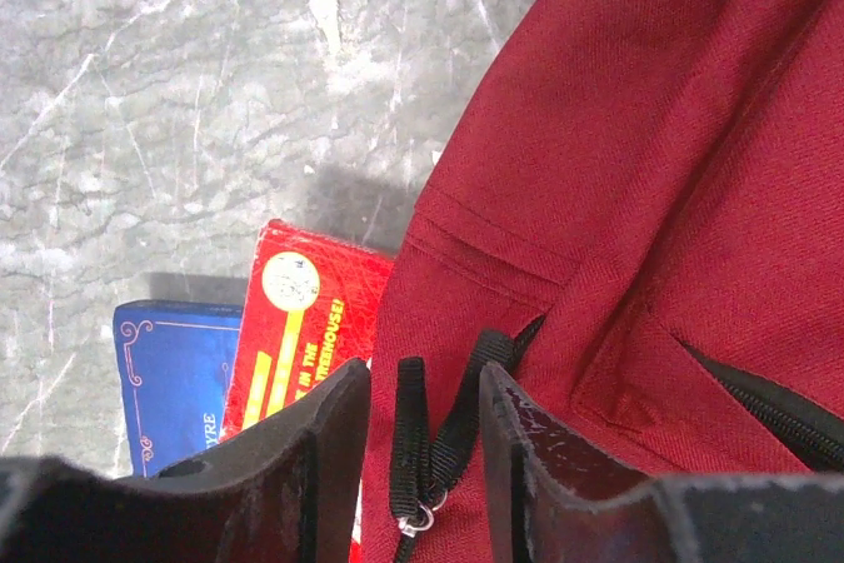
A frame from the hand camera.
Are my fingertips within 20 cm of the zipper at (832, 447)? Yep
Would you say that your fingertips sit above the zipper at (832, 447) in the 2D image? Yep
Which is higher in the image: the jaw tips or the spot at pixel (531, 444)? The jaw tips
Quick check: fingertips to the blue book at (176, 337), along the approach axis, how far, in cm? Around 6.2 cm
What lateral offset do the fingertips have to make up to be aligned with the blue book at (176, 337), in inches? Left 4.6 in
